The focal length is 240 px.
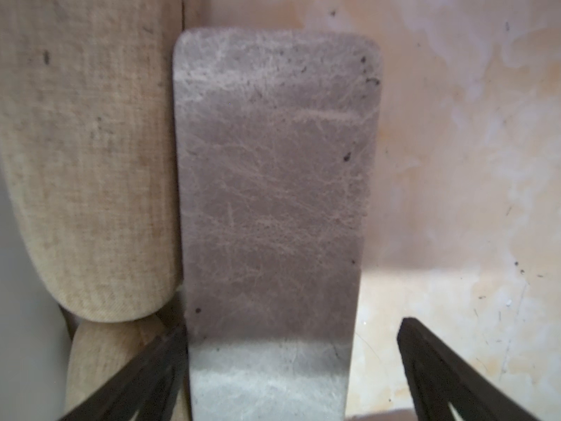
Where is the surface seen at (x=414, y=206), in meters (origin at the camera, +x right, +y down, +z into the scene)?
(0.066, -0.002, 0.113)

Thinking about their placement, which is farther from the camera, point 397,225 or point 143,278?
point 397,225

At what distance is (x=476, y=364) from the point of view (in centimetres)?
12.9

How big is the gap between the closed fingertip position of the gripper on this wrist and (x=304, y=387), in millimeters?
20

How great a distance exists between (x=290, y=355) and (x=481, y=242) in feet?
0.351

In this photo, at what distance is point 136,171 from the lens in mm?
80

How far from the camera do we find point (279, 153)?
79 millimetres

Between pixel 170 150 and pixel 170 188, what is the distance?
1.2 cm

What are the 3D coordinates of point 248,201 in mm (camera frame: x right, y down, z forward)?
(-11, -3, 83)

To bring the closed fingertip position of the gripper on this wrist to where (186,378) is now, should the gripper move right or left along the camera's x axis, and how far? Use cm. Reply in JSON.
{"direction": "left", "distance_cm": 4.5}

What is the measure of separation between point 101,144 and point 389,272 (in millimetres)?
132

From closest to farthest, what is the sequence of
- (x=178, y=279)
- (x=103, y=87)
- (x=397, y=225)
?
(x=103, y=87)
(x=178, y=279)
(x=397, y=225)

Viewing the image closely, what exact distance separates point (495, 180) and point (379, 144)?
0.193ft

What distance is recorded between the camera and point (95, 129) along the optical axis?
0.248 ft

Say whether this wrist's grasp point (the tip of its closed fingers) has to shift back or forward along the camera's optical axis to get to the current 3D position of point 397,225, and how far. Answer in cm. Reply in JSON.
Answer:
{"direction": "forward", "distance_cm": 2.0}

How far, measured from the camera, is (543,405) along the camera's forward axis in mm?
132

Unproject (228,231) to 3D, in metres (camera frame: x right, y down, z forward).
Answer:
(-0.018, 0.007, 0.086)

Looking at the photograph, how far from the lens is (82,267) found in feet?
0.288

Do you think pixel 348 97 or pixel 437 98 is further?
pixel 437 98

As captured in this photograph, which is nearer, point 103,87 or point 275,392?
point 103,87

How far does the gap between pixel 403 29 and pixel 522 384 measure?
190 millimetres

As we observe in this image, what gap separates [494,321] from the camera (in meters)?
0.123

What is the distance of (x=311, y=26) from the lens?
3.93 inches

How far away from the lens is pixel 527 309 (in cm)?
12.1

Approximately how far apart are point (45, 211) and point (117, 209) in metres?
0.024

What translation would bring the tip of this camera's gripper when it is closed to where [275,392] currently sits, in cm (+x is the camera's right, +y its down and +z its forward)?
(-0.7, 2.1, 0.4)

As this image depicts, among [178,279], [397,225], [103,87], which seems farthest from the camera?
[397,225]
